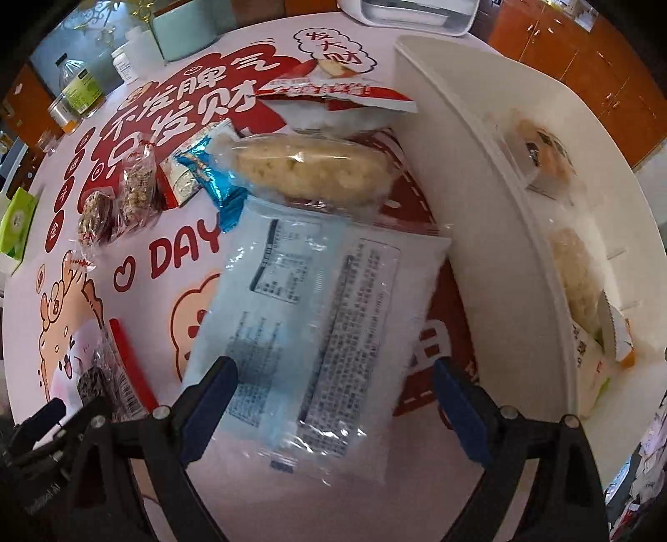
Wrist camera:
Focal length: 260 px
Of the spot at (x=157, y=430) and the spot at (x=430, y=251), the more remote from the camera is the spot at (x=430, y=251).
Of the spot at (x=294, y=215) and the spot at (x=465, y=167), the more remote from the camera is the spot at (x=294, y=215).
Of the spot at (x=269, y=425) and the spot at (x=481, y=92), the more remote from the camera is the spot at (x=481, y=92).
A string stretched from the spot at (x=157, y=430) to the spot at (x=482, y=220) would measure 15.2 cm.
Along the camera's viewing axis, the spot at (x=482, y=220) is 10.2 cm out.
